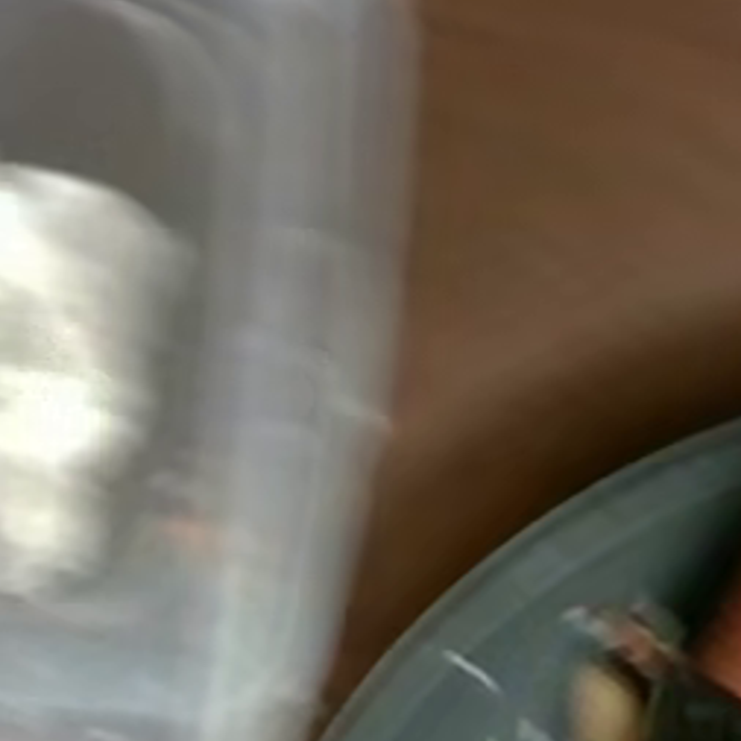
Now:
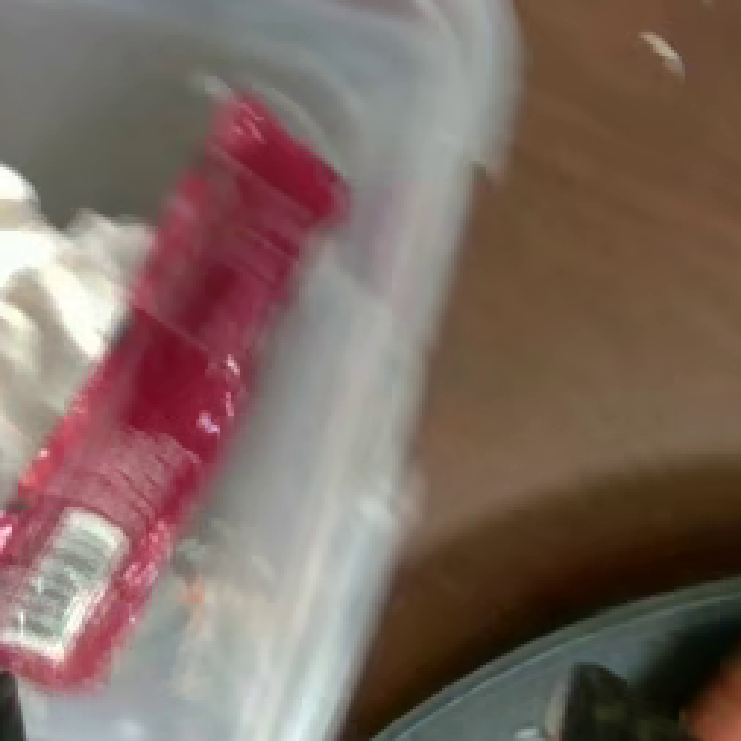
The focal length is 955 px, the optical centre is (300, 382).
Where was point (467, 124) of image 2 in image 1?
[391, 0]
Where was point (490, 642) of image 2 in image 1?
[515, 540]
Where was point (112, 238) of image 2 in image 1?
[48, 180]
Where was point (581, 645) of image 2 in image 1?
[609, 527]
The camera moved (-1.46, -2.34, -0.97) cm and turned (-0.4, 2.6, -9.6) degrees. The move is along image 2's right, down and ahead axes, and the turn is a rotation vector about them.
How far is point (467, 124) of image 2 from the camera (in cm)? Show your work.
Match in image 1: (391, 0)
Lens distortion: small
Without the rotation = (391, 0) rotated by (0.4, -2.6, 9.6) degrees = (411, 11)
Disparity in y = 11 - 124 = -113 px
Pixels from centre = 11 - 382 = -371 px
Depth = (focal length * move down - pixels from centre * move ahead) / disparity = (955 * (-2.34) - (-371) * (-0.97)) / (-113) = (-2234.7 - 359.87) / (-113) = -2594.57 / (-113) = 23.0 cm
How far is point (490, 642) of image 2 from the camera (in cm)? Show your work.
Match in image 1: (515, 540)
Lens distortion: small
Without the rotation = (515, 540) rotated by (0.4, -2.6, 9.6) degrees = (441, 562)
Disparity in y = 562 - 642 = -80 px
Pixels from centre = 562 - 382 = 180 px
Depth = (focal length * move down - pixels from centre * move ahead) / disparity = (955 * (-2.34) - 180 * (-0.97)) / (-80) = (-2234.7 - (-174.6)) / (-80) = -2060.1 / (-80) = 25.8 cm
